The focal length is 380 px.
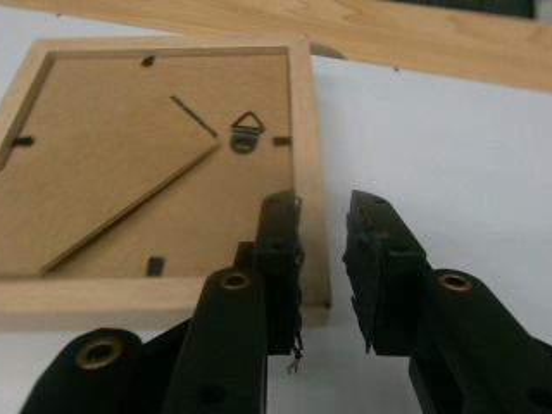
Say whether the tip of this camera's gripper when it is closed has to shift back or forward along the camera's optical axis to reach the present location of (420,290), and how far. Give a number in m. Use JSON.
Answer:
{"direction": "back", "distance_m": 0.044}

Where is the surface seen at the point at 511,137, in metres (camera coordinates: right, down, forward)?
(0.106, -0.031, 0.165)

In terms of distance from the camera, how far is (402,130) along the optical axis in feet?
0.55

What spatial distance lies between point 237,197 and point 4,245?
0.07 m

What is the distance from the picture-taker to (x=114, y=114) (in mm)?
141

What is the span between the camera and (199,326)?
6.0 cm

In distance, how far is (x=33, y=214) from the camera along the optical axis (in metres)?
0.11

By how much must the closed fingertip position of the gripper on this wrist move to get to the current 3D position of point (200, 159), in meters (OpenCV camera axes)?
(-0.037, -0.025, 0.016)

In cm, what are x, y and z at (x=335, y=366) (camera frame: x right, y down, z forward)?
(1.9, 5.1, 11.8)

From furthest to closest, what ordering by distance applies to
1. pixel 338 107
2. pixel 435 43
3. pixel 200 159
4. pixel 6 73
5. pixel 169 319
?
pixel 435 43 → pixel 6 73 → pixel 338 107 → pixel 200 159 → pixel 169 319

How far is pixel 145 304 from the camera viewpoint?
101 mm

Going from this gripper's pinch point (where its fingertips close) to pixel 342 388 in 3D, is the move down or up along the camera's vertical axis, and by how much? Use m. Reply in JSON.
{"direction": "down", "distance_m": 0.047}

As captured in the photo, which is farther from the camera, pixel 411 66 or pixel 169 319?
pixel 411 66

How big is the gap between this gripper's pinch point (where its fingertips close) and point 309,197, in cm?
1.5

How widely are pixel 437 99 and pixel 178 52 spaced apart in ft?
0.40

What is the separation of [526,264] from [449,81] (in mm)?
99

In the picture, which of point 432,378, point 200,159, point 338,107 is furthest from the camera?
point 338,107

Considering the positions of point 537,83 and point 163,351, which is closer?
point 163,351

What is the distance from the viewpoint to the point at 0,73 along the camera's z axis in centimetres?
19.8

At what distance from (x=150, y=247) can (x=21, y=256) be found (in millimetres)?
34

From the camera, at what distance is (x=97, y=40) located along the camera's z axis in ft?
0.53

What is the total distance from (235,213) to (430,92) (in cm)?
12.4

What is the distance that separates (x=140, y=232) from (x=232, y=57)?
0.09m

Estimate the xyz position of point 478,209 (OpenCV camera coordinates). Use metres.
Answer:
(0.080, 0.001, 0.146)

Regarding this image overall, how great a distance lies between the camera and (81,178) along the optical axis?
118 millimetres

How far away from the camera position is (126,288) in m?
0.10

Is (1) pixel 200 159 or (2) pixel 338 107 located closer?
(1) pixel 200 159
